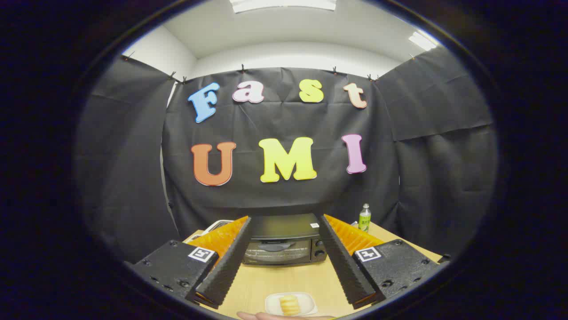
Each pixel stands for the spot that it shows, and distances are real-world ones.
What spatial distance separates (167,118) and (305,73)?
1181mm

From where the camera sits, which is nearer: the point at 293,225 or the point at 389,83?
the point at 293,225

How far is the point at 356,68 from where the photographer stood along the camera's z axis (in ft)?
3.367

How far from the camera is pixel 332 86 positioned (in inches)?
38.45

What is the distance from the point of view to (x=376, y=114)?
0.964 meters

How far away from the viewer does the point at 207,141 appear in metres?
0.859

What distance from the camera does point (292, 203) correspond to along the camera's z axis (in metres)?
0.831

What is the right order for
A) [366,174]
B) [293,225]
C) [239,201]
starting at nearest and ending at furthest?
[293,225]
[239,201]
[366,174]

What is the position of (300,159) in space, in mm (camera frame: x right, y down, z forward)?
(82, -43, 899)

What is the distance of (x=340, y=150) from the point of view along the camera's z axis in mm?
920

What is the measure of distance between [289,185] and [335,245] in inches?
30.47

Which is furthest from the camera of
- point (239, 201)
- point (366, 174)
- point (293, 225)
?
point (366, 174)

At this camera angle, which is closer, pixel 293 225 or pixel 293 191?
pixel 293 225

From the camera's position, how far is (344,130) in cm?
94.1

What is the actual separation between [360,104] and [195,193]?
1.425m

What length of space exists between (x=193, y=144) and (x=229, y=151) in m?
0.286

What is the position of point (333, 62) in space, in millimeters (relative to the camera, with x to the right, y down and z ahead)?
(447, -1159, 1014)

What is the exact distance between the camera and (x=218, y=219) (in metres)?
0.779

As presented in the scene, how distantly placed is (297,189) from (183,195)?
769 millimetres

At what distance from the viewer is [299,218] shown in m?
0.599

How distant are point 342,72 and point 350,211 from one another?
1.359 metres

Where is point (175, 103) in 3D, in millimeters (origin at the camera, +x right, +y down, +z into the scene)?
(-910, -578, 807)
